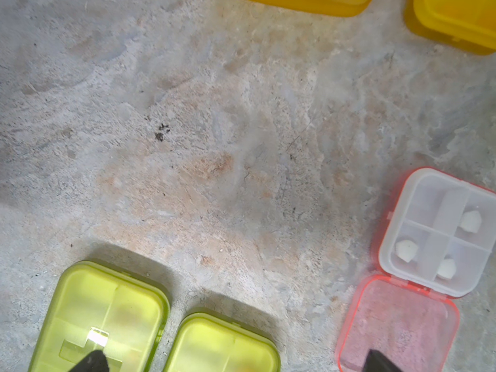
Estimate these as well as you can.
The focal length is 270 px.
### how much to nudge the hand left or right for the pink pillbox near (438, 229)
right: 14.1 cm

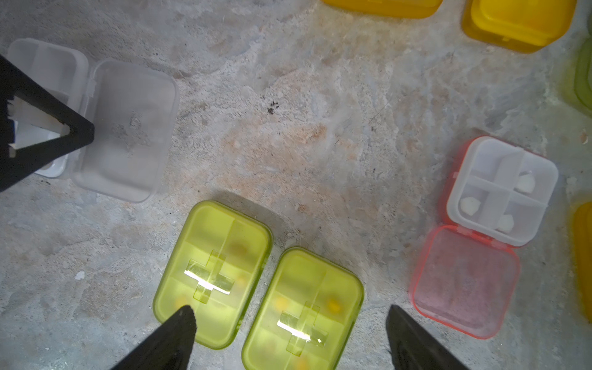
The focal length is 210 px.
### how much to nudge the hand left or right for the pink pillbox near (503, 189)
right: 16.6 cm

